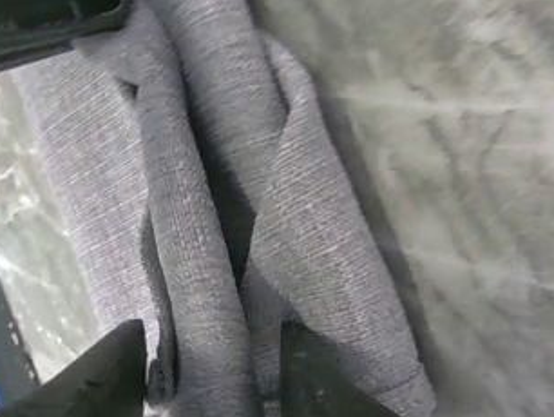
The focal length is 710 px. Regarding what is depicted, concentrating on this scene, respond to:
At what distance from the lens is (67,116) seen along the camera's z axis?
17.8cm

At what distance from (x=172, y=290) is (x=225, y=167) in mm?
27

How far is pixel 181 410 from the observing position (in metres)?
0.140

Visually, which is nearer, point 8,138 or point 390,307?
point 390,307

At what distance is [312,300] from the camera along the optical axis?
13.4cm

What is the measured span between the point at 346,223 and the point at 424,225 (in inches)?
0.56

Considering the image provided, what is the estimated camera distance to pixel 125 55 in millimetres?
152

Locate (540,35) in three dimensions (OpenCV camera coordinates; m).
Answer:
(0.038, -0.025, 0.107)

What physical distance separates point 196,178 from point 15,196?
5.87 inches

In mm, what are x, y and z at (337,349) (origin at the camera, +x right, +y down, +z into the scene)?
(11, 27, 135)

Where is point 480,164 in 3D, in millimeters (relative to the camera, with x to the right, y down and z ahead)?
(34, -7, 121)

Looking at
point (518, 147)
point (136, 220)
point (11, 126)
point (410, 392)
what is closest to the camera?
point (518, 147)

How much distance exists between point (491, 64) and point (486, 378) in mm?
57

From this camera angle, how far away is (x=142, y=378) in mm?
140

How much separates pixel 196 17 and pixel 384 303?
0.218 feet

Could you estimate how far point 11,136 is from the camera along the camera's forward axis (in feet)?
0.824

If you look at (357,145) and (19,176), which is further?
(19,176)

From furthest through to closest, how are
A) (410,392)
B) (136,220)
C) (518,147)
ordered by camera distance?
(136,220) → (410,392) → (518,147)

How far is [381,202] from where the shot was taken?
0.138 meters

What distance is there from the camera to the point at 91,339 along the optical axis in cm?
25.4

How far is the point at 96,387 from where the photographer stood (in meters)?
0.103

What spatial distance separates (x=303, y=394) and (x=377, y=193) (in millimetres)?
47

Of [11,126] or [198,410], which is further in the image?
[11,126]
